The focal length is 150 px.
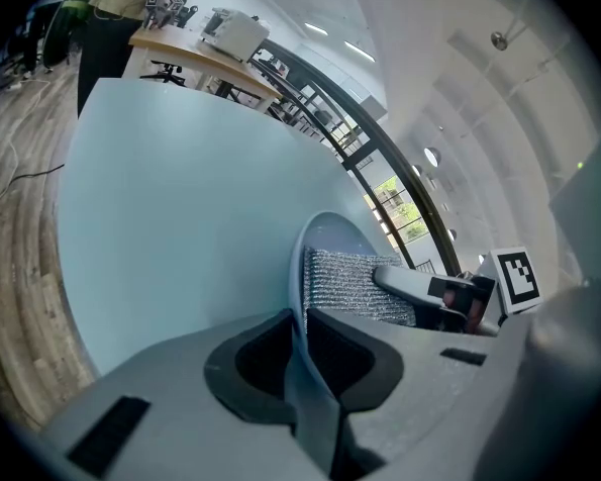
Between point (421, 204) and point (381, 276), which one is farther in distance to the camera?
point (421, 204)

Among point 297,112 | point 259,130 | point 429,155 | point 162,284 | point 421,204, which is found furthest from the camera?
point 429,155

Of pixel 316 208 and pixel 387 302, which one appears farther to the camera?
pixel 316 208

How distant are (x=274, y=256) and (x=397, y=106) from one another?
510.7 cm

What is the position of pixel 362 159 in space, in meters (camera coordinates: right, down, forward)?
(0.327, -0.426, 0.717)

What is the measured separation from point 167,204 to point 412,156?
22.859 ft

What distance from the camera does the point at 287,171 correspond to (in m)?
0.257

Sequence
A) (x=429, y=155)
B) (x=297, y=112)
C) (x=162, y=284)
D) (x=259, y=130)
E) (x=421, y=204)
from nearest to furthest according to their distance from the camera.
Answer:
(x=162, y=284)
(x=259, y=130)
(x=421, y=204)
(x=297, y=112)
(x=429, y=155)

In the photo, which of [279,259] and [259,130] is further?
[259,130]

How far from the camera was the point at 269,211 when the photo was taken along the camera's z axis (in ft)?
0.583

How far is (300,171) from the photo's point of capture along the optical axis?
11.65 inches

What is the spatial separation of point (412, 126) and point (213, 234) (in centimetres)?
633.3

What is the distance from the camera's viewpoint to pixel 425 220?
65.3cm

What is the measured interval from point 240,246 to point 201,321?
0.070m

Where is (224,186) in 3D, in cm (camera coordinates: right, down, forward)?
(-8.0, -5.7, 14.6)

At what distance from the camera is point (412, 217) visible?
523.1 cm

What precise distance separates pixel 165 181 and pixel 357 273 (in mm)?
206

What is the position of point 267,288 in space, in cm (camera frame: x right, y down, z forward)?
(-3.0, 4.3, 13.2)

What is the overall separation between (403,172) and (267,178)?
2.428ft

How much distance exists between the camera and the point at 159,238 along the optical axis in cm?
8.4

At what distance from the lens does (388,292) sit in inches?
6.23

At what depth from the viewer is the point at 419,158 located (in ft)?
14.459

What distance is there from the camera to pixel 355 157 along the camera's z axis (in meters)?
0.725
